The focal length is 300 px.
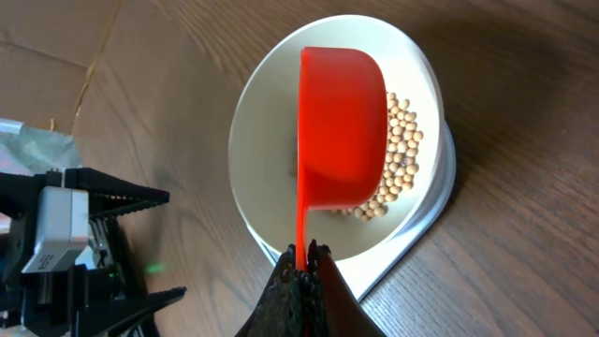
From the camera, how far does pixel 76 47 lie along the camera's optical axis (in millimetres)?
754

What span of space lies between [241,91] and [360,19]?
25.2 centimetres

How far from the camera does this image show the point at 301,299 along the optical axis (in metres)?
0.070

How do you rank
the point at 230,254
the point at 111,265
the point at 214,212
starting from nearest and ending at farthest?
the point at 230,254, the point at 214,212, the point at 111,265

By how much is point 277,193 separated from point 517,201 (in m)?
0.181

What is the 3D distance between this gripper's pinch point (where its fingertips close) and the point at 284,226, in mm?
144

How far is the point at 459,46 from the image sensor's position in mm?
250

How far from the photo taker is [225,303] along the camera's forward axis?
38.5 cm

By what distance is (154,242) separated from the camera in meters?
0.508

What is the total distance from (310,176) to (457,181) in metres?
0.195

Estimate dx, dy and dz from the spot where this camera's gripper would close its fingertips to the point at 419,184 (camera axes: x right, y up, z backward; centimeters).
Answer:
(8.7, 2.2, -11.9)

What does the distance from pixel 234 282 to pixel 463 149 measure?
0.298 metres

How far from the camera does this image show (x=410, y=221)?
0.539ft

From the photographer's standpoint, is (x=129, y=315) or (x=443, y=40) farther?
(x=443, y=40)

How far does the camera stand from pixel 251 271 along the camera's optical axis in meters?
0.363

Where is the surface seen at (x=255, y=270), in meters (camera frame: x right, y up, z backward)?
(-0.049, -0.122, -0.360)

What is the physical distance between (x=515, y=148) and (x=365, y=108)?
188mm

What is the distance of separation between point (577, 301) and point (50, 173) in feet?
1.134

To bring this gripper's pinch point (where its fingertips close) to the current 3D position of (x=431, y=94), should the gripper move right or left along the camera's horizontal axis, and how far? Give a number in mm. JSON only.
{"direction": "right", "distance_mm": 71}

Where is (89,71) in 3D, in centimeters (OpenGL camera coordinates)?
(-55.2, 25.4, -80.1)

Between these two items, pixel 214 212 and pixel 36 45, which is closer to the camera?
pixel 214 212

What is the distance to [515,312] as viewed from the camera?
0.207 m

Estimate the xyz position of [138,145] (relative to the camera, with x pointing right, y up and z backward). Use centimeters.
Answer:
(-30.7, 4.1, -58.6)

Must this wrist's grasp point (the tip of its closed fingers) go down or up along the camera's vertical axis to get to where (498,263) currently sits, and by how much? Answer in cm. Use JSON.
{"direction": "down", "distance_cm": 3.5}

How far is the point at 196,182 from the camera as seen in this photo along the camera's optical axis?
45.3cm

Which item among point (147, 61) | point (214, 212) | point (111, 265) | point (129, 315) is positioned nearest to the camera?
point (129, 315)

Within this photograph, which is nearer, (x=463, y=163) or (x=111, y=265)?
(x=463, y=163)
